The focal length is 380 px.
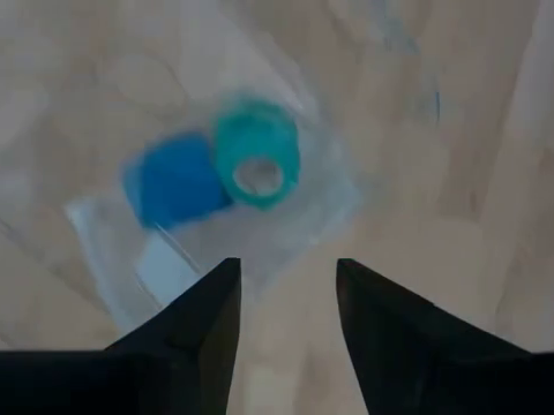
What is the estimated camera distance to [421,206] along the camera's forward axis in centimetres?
30.1

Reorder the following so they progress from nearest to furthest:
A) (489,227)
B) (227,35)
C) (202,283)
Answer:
1. (202,283)
2. (227,35)
3. (489,227)

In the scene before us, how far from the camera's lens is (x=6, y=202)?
0.793 feet

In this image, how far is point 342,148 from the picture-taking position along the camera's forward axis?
11.02 inches

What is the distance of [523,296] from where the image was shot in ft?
1.11

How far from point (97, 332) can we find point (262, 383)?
0.14 metres

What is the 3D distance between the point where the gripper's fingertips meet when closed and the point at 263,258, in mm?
176

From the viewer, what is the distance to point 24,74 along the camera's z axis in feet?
0.75

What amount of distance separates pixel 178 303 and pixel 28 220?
0.23 metres

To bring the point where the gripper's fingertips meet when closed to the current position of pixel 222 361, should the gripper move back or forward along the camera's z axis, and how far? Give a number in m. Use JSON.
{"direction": "back", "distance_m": 0.035}

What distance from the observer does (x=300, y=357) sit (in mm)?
307

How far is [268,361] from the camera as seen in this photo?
11.87 inches

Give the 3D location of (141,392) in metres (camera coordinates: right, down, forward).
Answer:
(-0.013, 0.018, 0.035)

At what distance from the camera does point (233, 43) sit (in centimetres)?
25.1

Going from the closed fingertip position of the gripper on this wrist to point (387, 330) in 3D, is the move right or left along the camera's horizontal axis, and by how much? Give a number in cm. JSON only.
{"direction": "right", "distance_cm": 1.8}

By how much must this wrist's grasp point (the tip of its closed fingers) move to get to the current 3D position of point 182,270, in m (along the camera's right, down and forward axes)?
(-0.074, 0.027, 0.164)

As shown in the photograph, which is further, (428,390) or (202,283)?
(202,283)

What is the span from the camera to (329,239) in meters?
0.29

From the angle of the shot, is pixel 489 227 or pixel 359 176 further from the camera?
pixel 489 227

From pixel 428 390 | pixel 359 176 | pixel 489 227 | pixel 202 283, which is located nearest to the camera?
pixel 428 390

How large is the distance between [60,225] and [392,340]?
24.8 centimetres

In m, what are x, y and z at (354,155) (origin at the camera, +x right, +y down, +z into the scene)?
(0.058, -0.039, 0.283)

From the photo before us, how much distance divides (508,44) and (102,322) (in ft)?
1.21

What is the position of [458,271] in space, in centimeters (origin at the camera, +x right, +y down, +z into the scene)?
(15.2, 5.4, 32.0)

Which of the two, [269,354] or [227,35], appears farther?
[269,354]

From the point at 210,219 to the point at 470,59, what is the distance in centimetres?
22.7

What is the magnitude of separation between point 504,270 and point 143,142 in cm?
31.2
